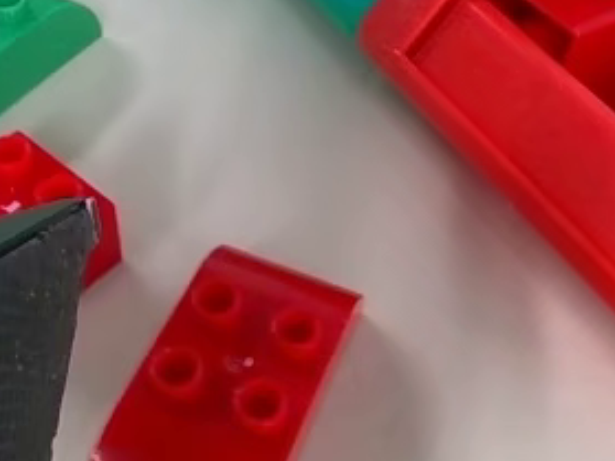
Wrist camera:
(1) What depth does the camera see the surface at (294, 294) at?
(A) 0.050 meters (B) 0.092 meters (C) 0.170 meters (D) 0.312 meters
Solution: (C)
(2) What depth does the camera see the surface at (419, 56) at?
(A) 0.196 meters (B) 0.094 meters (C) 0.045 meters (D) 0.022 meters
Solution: (A)
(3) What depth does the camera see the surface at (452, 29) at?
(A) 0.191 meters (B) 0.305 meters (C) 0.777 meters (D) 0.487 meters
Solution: (A)
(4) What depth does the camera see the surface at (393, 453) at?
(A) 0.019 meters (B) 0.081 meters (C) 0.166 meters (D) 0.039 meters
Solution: (C)
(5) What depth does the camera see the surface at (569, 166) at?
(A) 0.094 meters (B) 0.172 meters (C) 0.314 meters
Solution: (B)
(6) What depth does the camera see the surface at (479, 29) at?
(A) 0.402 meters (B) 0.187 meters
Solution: (B)
